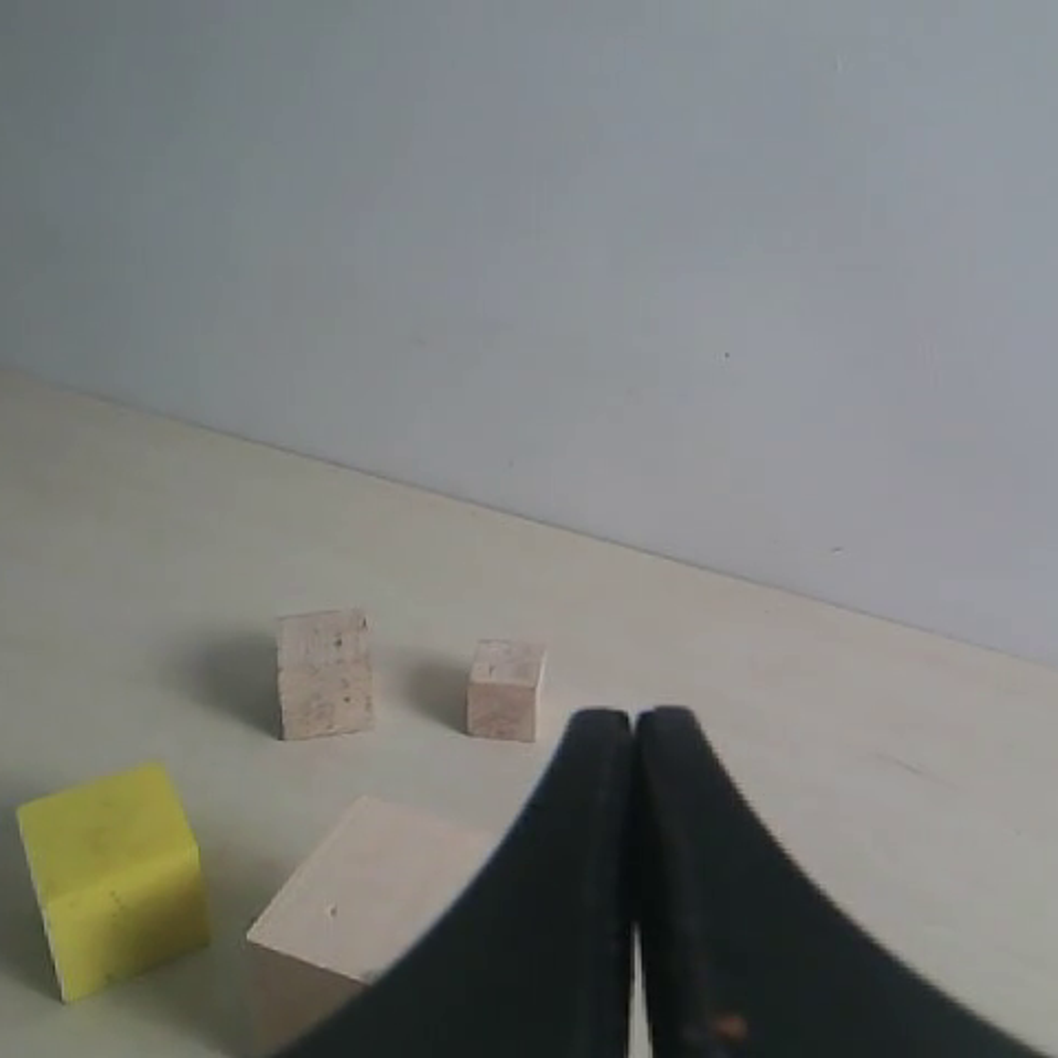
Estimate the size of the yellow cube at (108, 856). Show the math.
Physical span ≈ 8.3 cm
Endpoints: (86, 783), (144, 968)
Apparent span = sqrt((144 - 86)^2 + (968 - 783)^2) = 194 px
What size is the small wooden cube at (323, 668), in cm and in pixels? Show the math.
Physical span ≈ 6.8 cm
Endpoints: (318, 614), (330, 735)
Apparent span = sqrt((330 - 318)^2 + (735 - 614)^2) = 122 px
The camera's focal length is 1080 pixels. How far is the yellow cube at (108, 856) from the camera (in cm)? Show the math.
Distance from the camera = focal length * physical span / apparent span = 1080 * 8.3 / 194 = 46.2 cm
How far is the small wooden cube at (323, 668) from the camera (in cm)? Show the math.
Distance from the camera = focal length * physical span / apparent span = 1080 * 6.8 / 122 = 60.2 cm
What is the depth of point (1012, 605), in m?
0.716
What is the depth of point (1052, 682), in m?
0.707
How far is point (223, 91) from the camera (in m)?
0.797
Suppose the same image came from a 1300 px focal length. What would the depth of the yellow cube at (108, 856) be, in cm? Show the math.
Distance from the camera = focal length * physical span / apparent span = 1300 * 8.3 / 194 = 55.6 cm
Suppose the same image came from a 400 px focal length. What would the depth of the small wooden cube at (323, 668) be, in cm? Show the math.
Distance from the camera = focal length * physical span / apparent span = 400 * 6.8 / 122 = 22.3 cm
